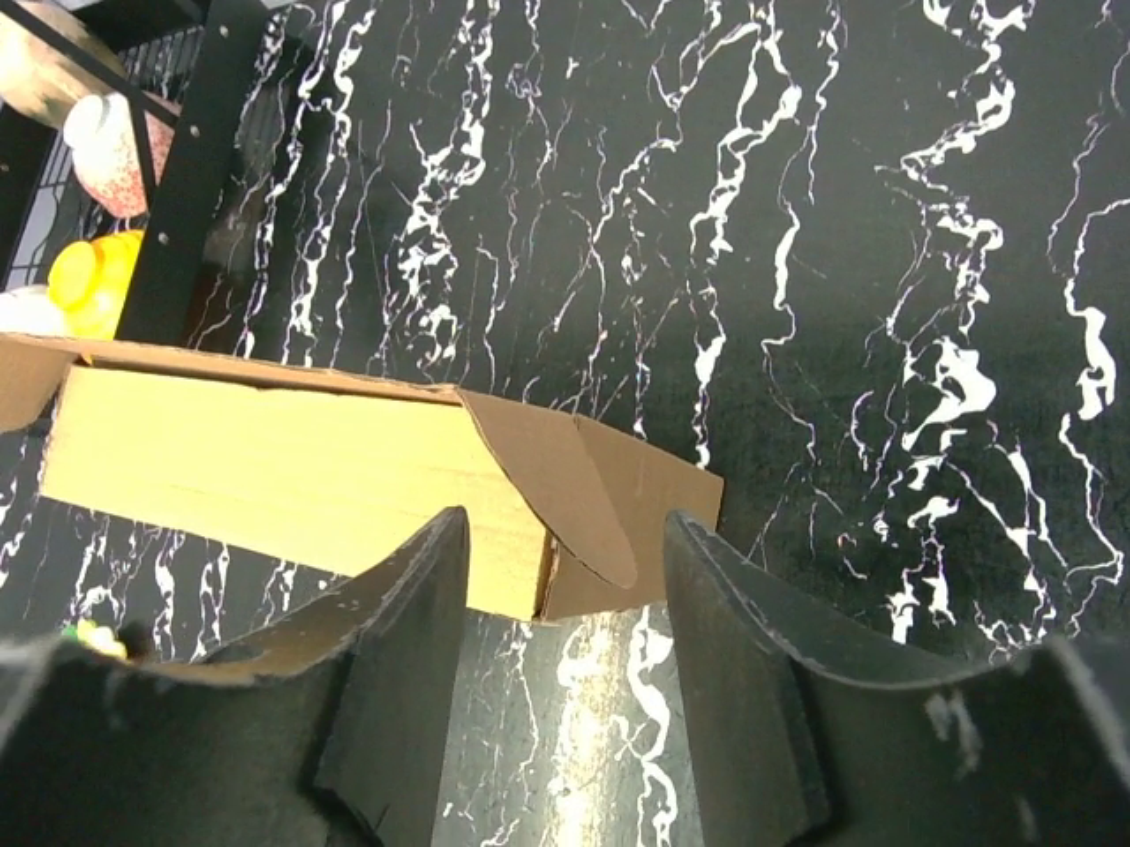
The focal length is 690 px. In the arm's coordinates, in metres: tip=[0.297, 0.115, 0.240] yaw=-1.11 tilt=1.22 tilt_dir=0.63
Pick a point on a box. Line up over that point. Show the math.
Box: pixel (304, 466)
Going straight down, the gripper lands at: (759, 595)
Gap right in the picture ~ -0.119 m
Gap up in the picture ~ 0.035 m
Picture right, in the arm's axes = (cos(yaw), sin(yaw)) = (cos(-1.11), sin(-1.11)) = (0.445, -0.896)
Picture up, in the arm's axes = (-sin(yaw), cos(yaw)) = (0.896, 0.445)
Move = gap right * picture right + gap up * picture up = -0.119 * (0.445, -0.896) + 0.035 * (0.896, 0.445) = (-0.022, 0.122) m
New position = tip + move = (0.297, 0.115) + (-0.022, 0.122) = (0.275, 0.237) m
Distance to move = sqrt((-0.022)**2 + 0.122**2) = 0.124 m
Lined up before moving (within 0.02 m)? 0.124 >= 0.02, so no
